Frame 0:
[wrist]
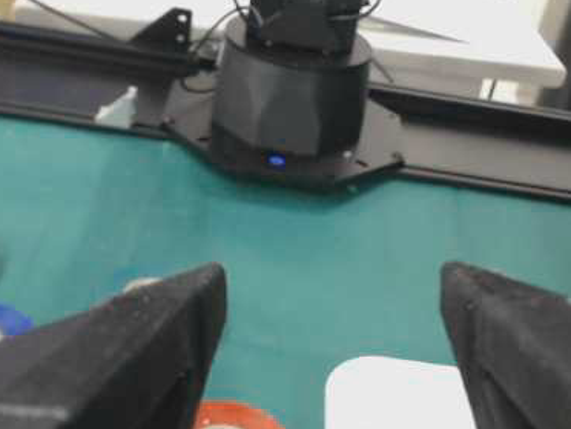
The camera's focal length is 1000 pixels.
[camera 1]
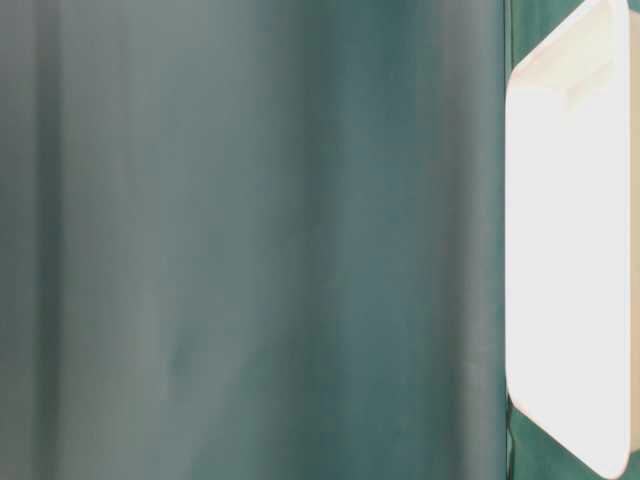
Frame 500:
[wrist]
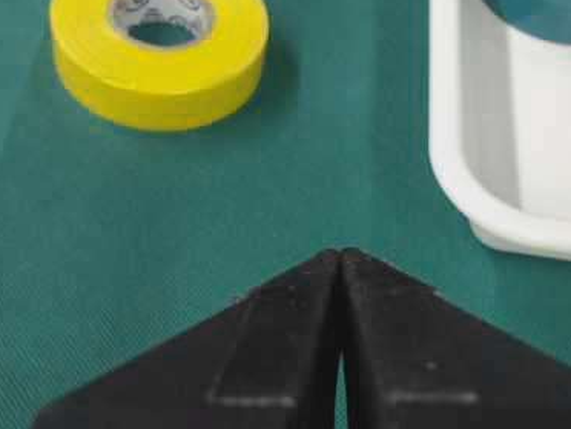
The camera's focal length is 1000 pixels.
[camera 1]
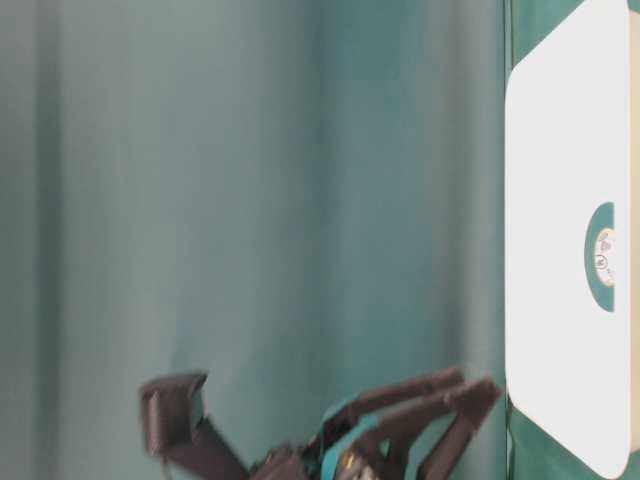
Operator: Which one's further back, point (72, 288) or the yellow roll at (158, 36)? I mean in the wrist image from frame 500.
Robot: yellow roll at (158, 36)
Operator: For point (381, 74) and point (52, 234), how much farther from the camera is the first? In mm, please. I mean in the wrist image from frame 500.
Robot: 57
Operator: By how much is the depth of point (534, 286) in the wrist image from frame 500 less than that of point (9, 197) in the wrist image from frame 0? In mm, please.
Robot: 379
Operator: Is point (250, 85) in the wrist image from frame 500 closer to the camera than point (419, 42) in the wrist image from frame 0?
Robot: Yes.
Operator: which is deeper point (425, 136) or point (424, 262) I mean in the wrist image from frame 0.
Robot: point (425, 136)
